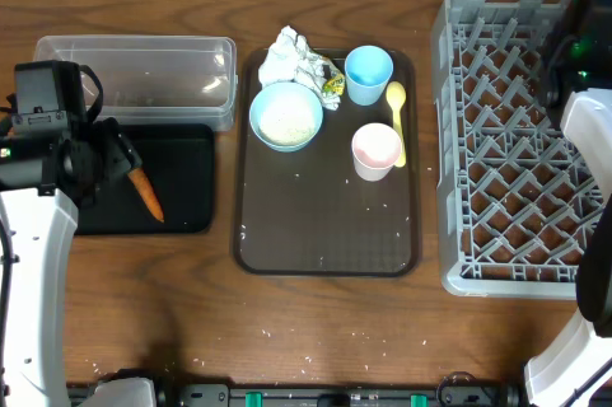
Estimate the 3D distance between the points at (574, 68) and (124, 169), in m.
0.535
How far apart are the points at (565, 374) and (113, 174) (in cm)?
53.4
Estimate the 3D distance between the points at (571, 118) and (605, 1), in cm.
12.8
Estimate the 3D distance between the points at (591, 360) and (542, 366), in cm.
9.9
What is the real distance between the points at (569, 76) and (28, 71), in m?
0.560
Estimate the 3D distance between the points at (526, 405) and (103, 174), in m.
0.558
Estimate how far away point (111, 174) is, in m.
0.667
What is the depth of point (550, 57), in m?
0.703
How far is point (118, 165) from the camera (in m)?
0.668
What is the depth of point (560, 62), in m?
0.674
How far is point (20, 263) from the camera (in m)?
0.438
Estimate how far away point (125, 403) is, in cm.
60.6
